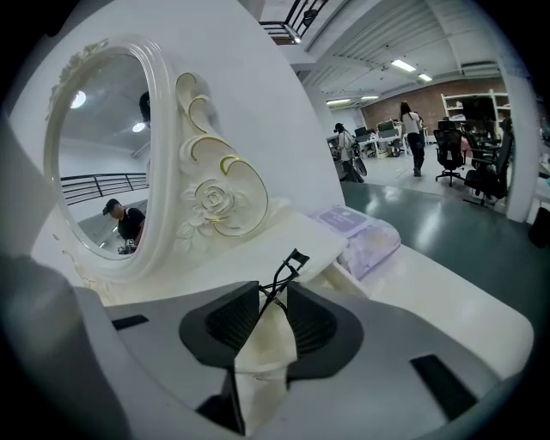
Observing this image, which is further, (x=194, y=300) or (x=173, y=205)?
(x=173, y=205)

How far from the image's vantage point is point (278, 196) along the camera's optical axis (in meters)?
0.259

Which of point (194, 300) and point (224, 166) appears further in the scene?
point (224, 166)

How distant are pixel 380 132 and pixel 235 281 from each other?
494.3 cm

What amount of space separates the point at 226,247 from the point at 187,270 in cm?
10.0

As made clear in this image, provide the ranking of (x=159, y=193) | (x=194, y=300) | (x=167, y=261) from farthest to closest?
(x=167, y=261)
(x=159, y=193)
(x=194, y=300)

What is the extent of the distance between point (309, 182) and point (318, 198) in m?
0.043

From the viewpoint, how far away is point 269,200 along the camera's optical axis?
22.6 centimetres

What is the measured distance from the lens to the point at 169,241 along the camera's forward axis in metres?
0.201

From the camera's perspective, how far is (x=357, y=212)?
0.210m

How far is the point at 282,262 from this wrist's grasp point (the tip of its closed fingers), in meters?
0.051

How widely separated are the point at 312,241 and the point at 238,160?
0.164m

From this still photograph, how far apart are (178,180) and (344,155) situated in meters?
3.551

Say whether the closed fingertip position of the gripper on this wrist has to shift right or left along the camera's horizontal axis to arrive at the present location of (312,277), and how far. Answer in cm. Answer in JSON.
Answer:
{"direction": "right", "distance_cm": 4.8}

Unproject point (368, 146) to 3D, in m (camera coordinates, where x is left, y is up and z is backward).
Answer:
(-3.313, 2.530, -3.630)

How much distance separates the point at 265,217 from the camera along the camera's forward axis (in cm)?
23.3

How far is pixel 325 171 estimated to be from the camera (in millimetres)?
283

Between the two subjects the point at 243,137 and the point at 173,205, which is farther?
the point at 243,137

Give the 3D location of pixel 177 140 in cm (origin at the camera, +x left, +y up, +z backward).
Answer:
(15.0, 12.1, -15.6)

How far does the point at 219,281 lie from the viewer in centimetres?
17.2

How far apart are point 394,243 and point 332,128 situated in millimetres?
4046

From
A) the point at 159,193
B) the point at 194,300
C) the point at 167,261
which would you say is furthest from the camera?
the point at 167,261

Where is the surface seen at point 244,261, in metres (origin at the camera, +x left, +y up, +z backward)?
(0.045, -0.066, -0.191)

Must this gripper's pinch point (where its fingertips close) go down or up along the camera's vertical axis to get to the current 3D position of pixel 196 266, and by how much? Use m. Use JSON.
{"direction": "down", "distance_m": 0.044}

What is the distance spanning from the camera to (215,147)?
0.590 ft

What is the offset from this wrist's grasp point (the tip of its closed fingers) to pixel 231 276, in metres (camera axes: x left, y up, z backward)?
(0.053, -0.030, -0.066)

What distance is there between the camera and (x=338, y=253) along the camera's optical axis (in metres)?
0.138
